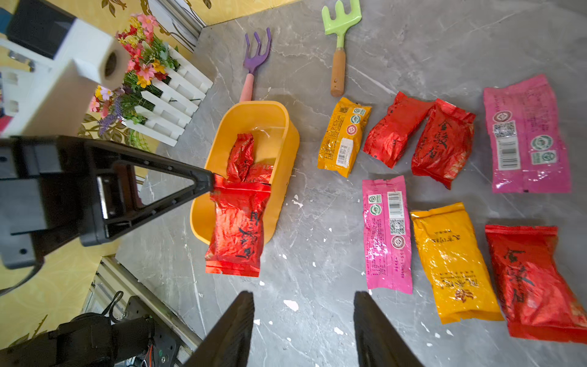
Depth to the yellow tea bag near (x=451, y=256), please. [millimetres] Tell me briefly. Approximately 219 mm.
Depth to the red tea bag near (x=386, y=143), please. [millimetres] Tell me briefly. Approximately 292 mm.
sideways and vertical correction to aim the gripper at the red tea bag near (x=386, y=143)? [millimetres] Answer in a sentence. Adjust 120 mm right and 7 mm up.
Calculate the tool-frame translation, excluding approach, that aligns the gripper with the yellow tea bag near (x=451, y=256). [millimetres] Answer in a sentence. It's 160 mm right and 74 mm down.
